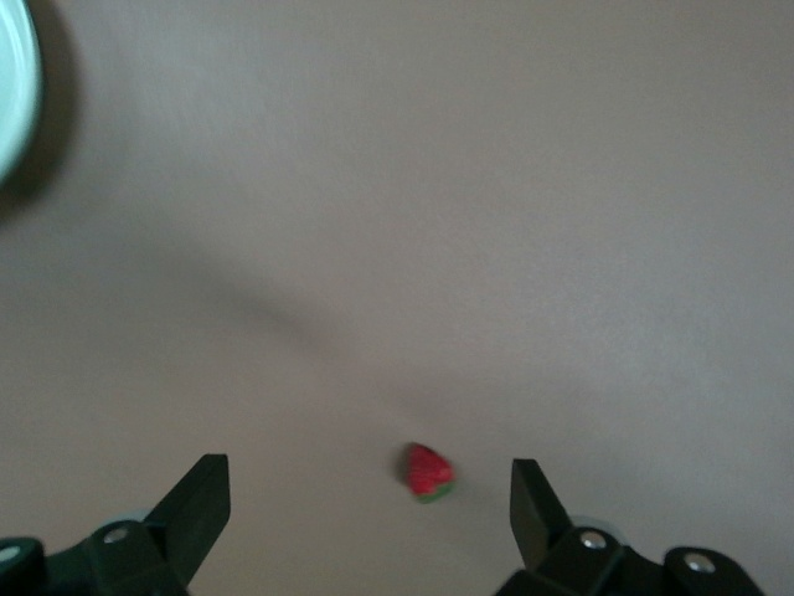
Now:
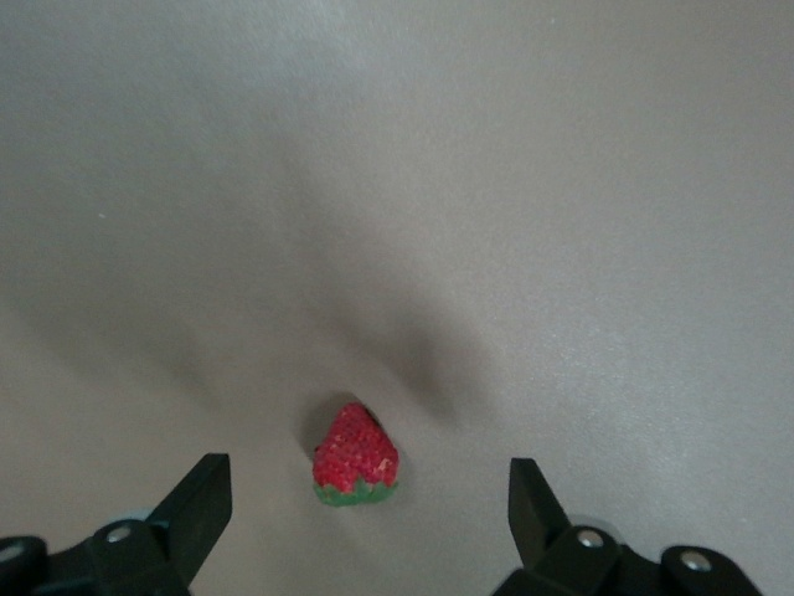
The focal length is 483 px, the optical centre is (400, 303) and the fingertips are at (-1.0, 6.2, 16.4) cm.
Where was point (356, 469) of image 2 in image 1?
[430, 479]
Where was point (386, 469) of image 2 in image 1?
[445, 475]
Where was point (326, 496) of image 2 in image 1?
[422, 499]
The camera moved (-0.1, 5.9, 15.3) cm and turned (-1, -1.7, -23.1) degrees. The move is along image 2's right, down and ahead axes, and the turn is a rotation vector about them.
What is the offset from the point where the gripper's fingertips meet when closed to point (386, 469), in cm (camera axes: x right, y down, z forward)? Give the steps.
Same point in image 1: (445, 475)
Lens distortion: small, but the shift is too small to rely on once the turn is undone
Depth ≈ 17.5 cm
Right of the camera = (x - centre x) × depth / focal length = (386 - 400) × 17.5 / 483 = -0.5 cm
Down from the camera = (y - centre y) × depth / focal length = (469 - 303) × 17.5 / 483 = 6.0 cm
Offset = (right, down, depth) - fingertips = (-0.5, 6.0, 17.5) - (-1.0, 6.2, 16.4) = (0.5, -0.2, 1.1) cm
If I closed now, would that point be between the fingertips? maybe
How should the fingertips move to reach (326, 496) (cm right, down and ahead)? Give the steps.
Same point in image 1: (422, 499)
Lens distortion: small
With the camera's turn undone = (422, 499) rotated by (1, 1.7, 23.1) degrees = (359, 485)
Disparity in x = 359 - 326 = 33 px
Pixels from centre = 359 - 400 = -41 px
Depth = (focal length × move right - pixels from centre × move ahead) / disparity = (483 × (-0.1) - (-41) × 15.3) / 33 = (-48.3 - (-627.3)) / 33 = 579 / 33 = 17.5 cm
Right of the camera = (x - centre x) × depth / focal length = (326 - 400) × 17.5 / 483 = -2.7 cm
Down from the camera = (y - centre y) × depth / focal length = (496 - 303) × 17.5 / 483 = 7.0 cm
Offset = (right, down, depth) - fingertips = (-2.7, 7.0, 17.5) - (-1.0, 6.2, 16.4) = (-1.7, 0.8, 1.1) cm
If I closed now, would that point be between the fingertips? maybe
